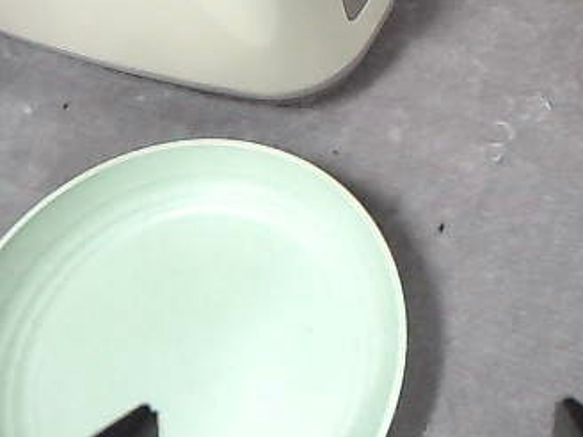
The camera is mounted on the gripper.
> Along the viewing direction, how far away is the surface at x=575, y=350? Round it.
31 cm.
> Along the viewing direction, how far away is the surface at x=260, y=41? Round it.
35 cm.
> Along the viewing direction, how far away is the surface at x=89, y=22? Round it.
39 cm.
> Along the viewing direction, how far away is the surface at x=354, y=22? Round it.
37 cm.
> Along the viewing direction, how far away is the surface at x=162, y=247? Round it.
38 cm.
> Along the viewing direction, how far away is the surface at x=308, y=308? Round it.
35 cm.
